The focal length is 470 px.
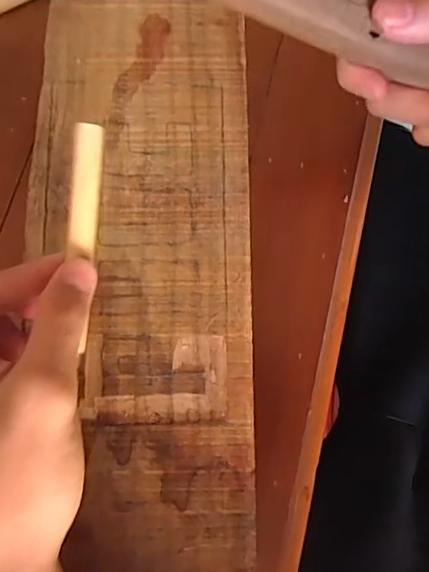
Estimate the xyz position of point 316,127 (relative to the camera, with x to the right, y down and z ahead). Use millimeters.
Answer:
(63, -98, 303)

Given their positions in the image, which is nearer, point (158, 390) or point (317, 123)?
point (158, 390)

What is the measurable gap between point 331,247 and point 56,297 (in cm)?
16.9

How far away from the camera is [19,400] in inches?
6.06

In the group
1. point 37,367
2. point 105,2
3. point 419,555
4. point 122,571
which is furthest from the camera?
point 419,555

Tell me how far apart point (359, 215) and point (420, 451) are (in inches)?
7.34

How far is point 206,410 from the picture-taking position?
0.220 m

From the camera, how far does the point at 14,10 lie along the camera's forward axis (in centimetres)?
31.7

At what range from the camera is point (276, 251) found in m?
0.283

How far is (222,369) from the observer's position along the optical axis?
0.225 meters

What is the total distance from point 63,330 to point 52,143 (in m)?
0.123

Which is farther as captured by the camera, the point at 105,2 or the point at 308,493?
the point at 105,2

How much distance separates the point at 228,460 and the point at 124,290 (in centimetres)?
9.4

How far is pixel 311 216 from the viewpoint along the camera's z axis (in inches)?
11.41

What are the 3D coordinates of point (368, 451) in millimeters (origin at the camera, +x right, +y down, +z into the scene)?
(116, 124, 352)

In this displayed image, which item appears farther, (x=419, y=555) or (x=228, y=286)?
(x=419, y=555)

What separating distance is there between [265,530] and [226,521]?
0.047 meters

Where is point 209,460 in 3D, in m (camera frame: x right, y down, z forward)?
(-0.002, 0.079, 0.211)

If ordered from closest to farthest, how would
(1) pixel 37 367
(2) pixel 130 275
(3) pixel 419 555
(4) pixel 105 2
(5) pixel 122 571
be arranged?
1. (1) pixel 37 367
2. (5) pixel 122 571
3. (2) pixel 130 275
4. (4) pixel 105 2
5. (3) pixel 419 555

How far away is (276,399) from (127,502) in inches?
3.76

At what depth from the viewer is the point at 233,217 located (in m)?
0.245

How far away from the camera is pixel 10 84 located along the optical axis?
30.6 cm

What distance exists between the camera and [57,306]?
18.2 cm
